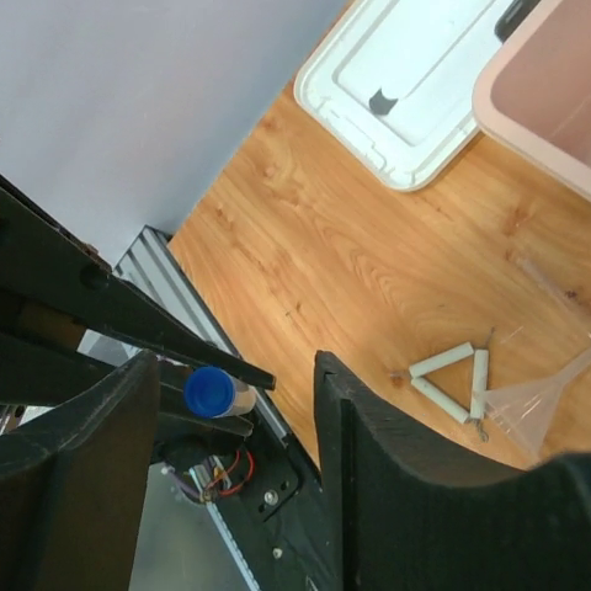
The blue cap at pixel (208,392) has a depth from the camera of 0.17 m.
The left/right gap between the gripper fingers and the blue cap at pixel (208,392) measures 0.01 m to the left.
